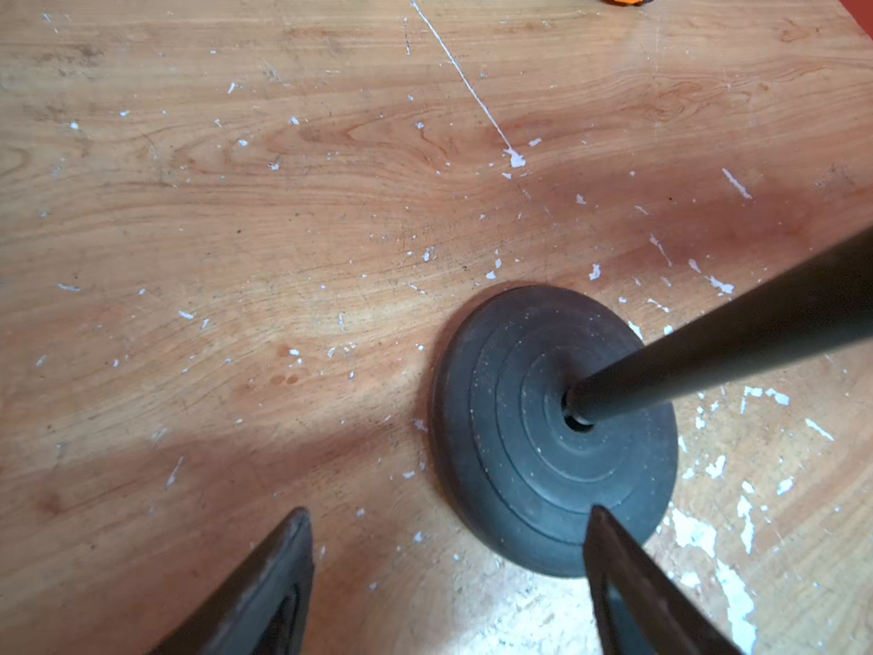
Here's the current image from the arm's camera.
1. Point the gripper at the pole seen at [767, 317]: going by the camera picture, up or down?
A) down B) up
B
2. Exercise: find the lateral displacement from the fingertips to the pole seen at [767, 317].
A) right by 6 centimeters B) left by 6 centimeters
A
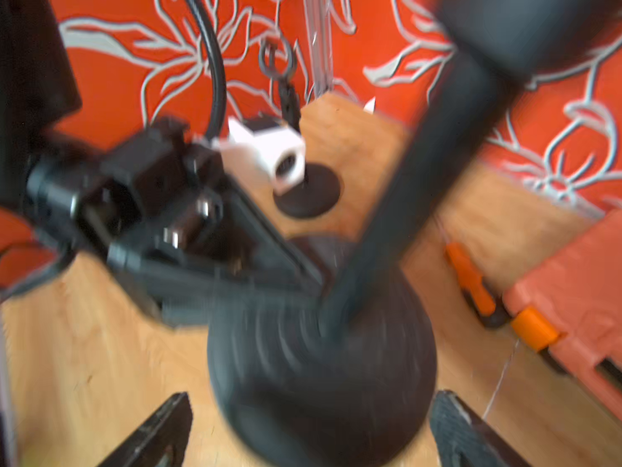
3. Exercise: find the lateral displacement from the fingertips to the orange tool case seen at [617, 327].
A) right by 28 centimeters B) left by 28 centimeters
A
